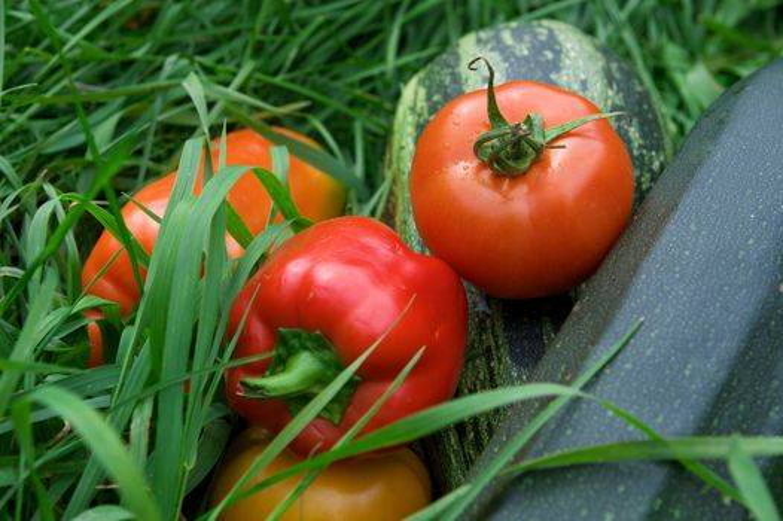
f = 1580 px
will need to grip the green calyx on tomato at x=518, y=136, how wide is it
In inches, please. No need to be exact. Around 2 inches.
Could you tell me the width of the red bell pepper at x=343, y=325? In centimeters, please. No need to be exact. Around 8 centimeters.
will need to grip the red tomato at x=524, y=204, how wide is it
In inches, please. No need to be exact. Around 3 inches.
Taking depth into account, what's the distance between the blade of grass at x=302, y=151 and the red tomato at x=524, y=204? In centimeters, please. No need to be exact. Around 13 centimeters.
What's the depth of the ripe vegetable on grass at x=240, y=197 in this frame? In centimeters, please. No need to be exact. Around 60 centimeters.
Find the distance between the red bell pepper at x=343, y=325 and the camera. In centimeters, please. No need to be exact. Around 50 centimeters.
